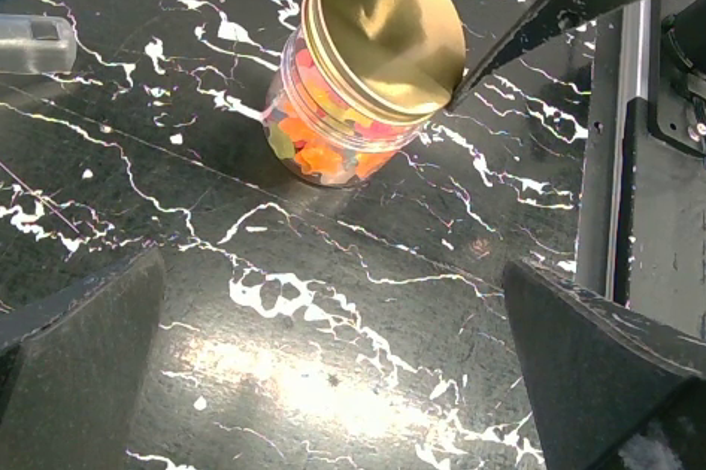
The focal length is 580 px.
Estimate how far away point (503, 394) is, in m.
0.325
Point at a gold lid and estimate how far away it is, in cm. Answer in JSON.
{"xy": [381, 21], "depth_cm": 25.5}
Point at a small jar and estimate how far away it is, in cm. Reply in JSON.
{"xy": [375, 55], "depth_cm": 25.0}
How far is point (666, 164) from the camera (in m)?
0.432
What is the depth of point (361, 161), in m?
0.301
